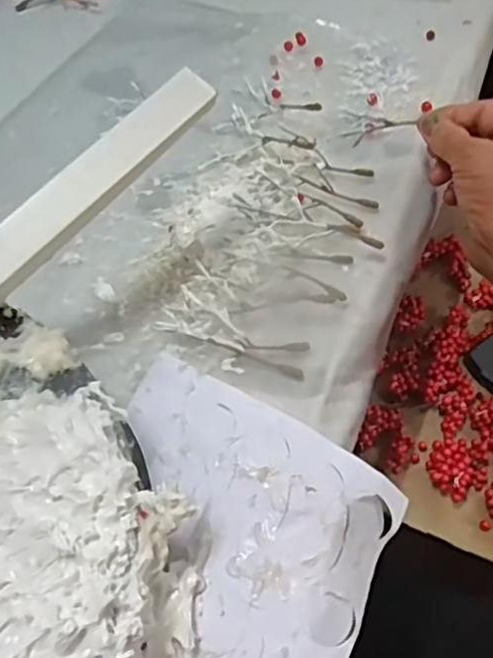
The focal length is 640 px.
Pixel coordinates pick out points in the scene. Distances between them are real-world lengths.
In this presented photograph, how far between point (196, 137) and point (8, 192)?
14.0 cm

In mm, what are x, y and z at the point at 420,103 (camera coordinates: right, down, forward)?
(133, -172, 491)

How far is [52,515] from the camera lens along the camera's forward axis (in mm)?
245

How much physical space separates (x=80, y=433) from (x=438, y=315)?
1.465 ft

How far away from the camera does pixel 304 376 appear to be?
13.32 inches

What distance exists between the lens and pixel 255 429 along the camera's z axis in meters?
0.309

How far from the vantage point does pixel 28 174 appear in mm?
461

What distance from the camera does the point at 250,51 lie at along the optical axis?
0.539m

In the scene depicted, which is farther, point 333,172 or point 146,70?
point 146,70

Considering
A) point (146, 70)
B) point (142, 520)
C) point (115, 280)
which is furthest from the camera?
point (146, 70)

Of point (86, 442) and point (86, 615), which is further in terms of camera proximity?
point (86, 442)

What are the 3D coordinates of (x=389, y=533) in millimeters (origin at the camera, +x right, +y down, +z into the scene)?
(67, 96, 295)

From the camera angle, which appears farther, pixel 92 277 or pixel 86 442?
pixel 92 277

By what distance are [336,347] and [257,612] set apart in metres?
0.144

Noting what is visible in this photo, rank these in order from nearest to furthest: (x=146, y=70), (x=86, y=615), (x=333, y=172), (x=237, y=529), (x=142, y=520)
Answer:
(x=86, y=615) → (x=142, y=520) → (x=237, y=529) → (x=333, y=172) → (x=146, y=70)

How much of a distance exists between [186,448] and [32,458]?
75 millimetres

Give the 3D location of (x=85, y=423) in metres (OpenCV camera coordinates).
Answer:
(-0.067, 0.039, 0.268)

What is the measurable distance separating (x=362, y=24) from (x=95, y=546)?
506 millimetres

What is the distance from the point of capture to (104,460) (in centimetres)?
25.6

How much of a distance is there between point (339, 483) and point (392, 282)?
0.150m

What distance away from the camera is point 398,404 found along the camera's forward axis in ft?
1.851

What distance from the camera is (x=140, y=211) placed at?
1.418ft

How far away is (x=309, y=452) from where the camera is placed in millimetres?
304
